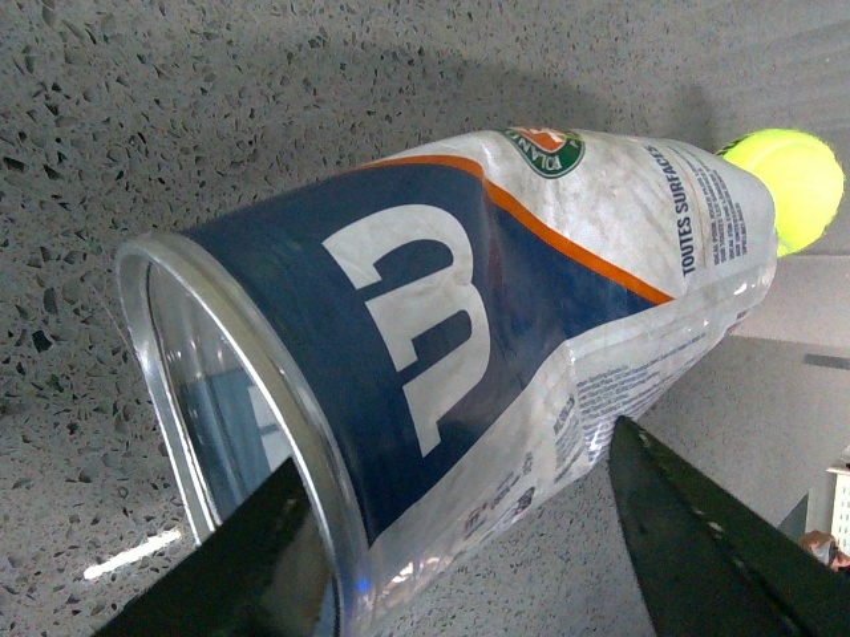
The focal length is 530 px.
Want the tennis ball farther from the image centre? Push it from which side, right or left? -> Left.
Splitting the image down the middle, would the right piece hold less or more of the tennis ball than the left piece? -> More.
